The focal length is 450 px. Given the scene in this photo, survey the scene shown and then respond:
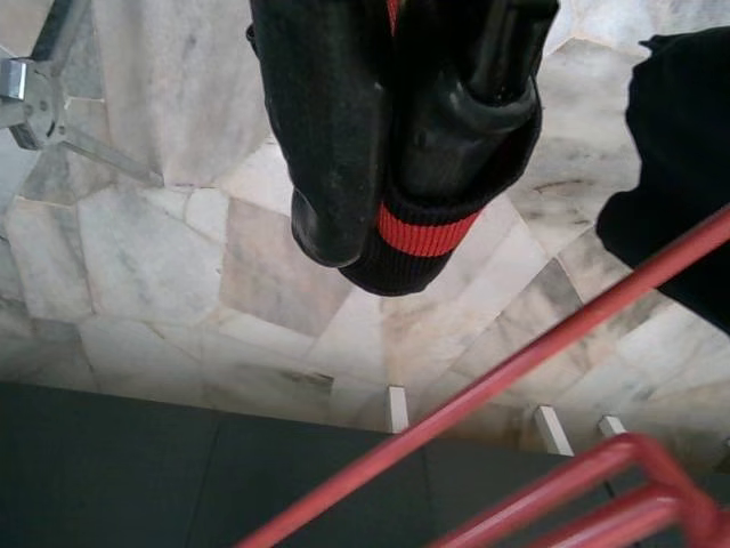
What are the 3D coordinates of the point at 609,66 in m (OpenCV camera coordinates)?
(0.375, -0.328, 0.691)

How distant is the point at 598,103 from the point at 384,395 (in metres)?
0.745

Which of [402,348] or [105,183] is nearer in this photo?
[105,183]

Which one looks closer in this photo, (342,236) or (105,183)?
(342,236)

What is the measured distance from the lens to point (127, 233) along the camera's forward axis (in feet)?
2.765

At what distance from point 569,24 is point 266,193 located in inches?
21.21

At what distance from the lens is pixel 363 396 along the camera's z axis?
1101 mm

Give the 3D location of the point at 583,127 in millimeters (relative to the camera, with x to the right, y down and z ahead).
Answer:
(360, -253, 743)

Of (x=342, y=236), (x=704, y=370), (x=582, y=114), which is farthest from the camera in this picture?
(x=704, y=370)

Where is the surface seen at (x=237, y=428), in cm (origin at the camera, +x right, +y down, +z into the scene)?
(-21.5, 25.1, 78.5)

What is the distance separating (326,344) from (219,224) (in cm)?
34.5

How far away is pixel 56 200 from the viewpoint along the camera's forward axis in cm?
80.6

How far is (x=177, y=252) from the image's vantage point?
866 mm

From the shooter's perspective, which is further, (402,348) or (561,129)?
(402,348)

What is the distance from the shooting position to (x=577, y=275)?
0.911m

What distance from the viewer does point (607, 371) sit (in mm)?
1054

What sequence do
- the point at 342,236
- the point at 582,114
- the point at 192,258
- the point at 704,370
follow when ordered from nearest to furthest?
the point at 342,236 → the point at 582,114 → the point at 192,258 → the point at 704,370

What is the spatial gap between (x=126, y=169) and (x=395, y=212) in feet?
2.665

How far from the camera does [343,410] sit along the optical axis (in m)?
1.126

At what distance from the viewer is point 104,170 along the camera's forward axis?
2.539 feet

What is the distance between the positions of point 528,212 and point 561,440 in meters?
0.553

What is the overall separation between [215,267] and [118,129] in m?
0.287

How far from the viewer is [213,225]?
83.6 centimetres
